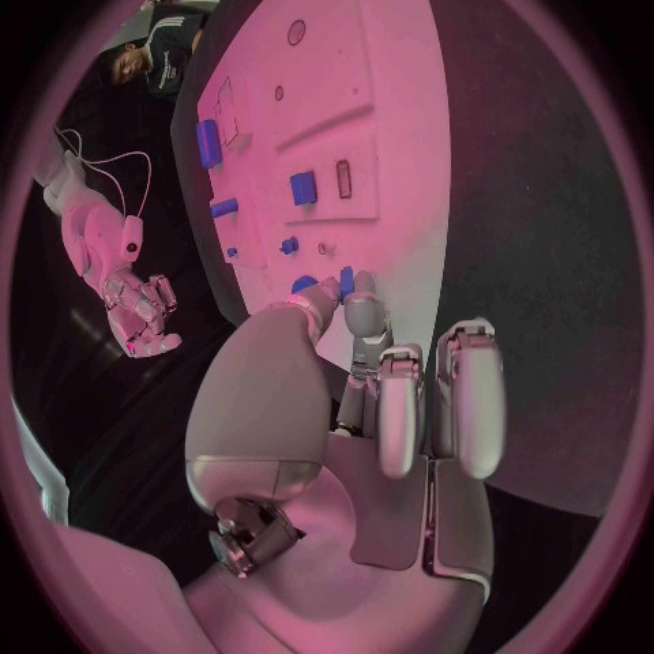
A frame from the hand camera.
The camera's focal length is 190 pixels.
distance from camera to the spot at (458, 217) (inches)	4
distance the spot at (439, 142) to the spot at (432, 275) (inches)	3
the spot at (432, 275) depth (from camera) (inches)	5
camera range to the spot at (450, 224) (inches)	4
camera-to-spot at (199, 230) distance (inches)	17
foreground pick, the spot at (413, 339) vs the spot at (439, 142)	spot at (439, 142)
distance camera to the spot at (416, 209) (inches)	5
